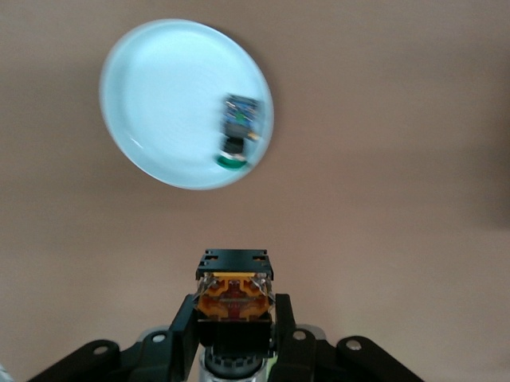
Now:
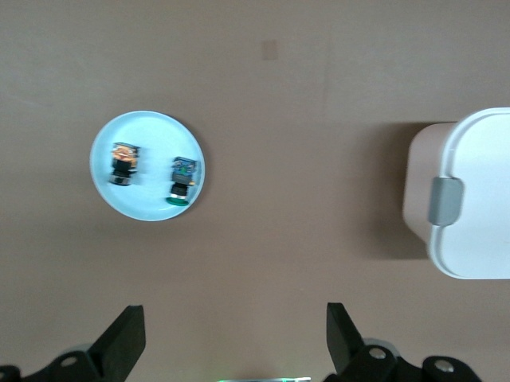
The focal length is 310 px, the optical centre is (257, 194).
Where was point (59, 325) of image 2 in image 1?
[101, 300]
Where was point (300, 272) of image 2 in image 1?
[395, 248]
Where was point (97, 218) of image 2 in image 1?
[124, 184]
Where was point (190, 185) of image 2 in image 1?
[249, 138]
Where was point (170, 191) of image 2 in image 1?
[222, 148]
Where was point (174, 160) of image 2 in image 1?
[225, 100]
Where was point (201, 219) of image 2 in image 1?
[264, 183]
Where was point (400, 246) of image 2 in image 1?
out of view
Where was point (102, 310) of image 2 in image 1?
[146, 287]
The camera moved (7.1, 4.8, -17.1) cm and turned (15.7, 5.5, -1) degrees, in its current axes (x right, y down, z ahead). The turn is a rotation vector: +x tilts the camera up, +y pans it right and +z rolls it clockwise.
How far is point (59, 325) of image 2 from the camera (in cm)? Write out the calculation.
Same point in image 1: (101, 300)
Lens distortion: small
With the camera's turn undone = (101, 300) rotated by (-15.7, -5.5, 1) degrees = (30, 415)
Shift in y = 415 - 325 = 90 px
Pixels from centre = 415 - 194 = 221 px
Depth = (focal length · move down - pixels from centre · move ahead) / shift = (310 · 4.8 - 221 · (-17.1)) / 90 = (1488 - (-3779.1)) / 90 = 5267.1 / 90 = 58.5 cm
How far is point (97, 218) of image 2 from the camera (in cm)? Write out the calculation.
Same point in image 1: (124, 184)
Lens distortion: small
With the camera's turn undone = (124, 184) rotated by (-15.7, -5.5, 1) degrees = (82, 269)
Shift in y = 269 - 218 = 51 px
Pixels from centre = 269 - 194 = 75 px
Depth = (focal length · move down - pixels from centre · move ahead) / shift = (310 · 4.8 - 75 · (-17.1)) / 51 = (1488 - (-1282.5)) / 51 = 2770.5 / 51 = 54.3 cm
